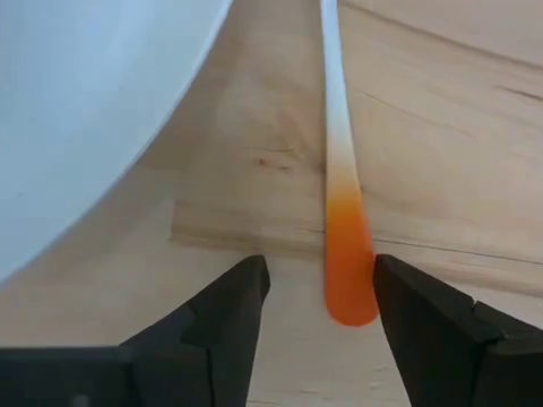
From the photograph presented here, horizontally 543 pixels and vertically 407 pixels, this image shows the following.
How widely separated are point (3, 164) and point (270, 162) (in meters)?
0.064

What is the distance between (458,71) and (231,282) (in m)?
0.086

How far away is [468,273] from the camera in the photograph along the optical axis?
11.3cm

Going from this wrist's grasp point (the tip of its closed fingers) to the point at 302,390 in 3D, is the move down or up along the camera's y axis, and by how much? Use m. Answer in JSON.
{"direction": "down", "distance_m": 0.039}

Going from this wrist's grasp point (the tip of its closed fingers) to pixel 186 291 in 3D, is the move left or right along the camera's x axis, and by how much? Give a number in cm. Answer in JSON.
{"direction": "left", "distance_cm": 3.8}

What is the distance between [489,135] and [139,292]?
111 mm

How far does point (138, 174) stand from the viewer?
9.9 cm

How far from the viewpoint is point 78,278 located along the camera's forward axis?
0.101m

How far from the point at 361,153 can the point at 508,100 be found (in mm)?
48

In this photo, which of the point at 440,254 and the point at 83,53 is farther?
the point at 440,254

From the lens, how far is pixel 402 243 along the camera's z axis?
109 millimetres

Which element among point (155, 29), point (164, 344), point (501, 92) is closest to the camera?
point (164, 344)

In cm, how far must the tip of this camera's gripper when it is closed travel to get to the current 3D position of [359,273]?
1.2

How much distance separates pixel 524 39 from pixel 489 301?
8.0 centimetres

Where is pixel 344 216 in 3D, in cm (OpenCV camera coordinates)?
(2.1, 0.4, 10.5)

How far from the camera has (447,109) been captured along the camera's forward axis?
0.105 meters

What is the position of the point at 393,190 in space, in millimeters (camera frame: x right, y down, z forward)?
(36, -4, 106)

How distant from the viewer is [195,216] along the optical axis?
102 mm

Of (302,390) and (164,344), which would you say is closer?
(164,344)

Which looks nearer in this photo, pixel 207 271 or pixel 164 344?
pixel 164 344

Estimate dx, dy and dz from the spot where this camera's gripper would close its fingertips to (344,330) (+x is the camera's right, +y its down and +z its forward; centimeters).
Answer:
(0.8, 2.0, 0.2)

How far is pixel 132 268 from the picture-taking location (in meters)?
0.102

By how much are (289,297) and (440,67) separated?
0.079 metres

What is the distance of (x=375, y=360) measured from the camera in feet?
0.373

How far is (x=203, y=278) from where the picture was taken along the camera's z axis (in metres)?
0.104

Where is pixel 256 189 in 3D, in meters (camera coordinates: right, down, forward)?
(-0.004, -0.004, 0.102)

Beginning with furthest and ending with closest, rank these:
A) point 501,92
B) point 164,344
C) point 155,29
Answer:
point 501,92
point 155,29
point 164,344
